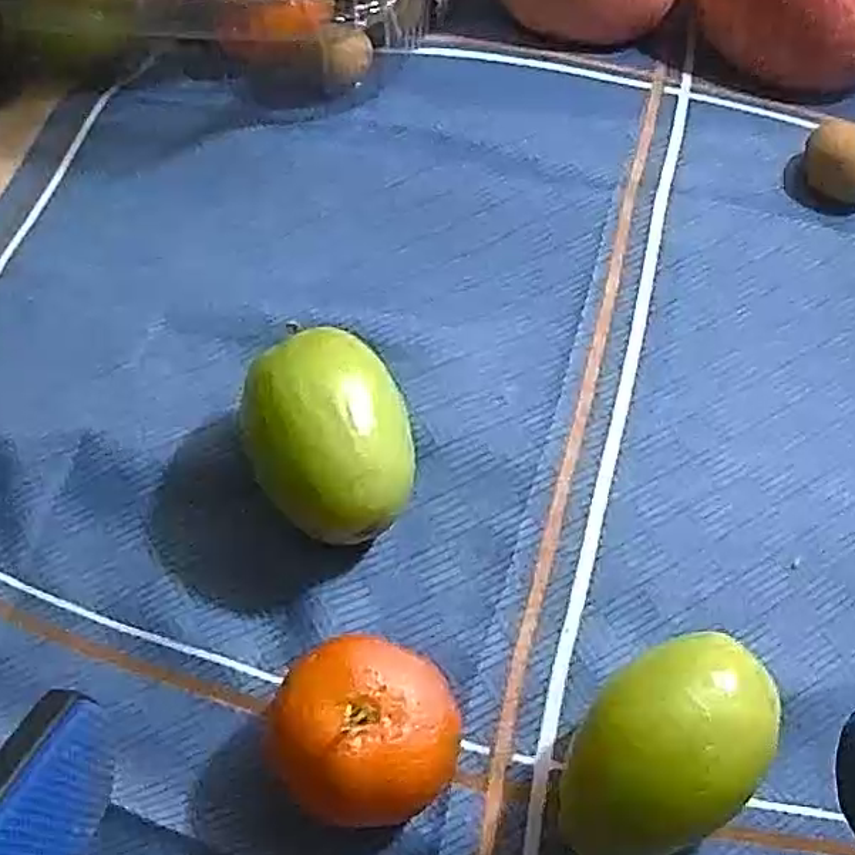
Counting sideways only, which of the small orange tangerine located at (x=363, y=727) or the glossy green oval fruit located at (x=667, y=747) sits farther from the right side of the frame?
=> the small orange tangerine
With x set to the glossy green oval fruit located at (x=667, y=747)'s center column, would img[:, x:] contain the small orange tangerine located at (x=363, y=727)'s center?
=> no
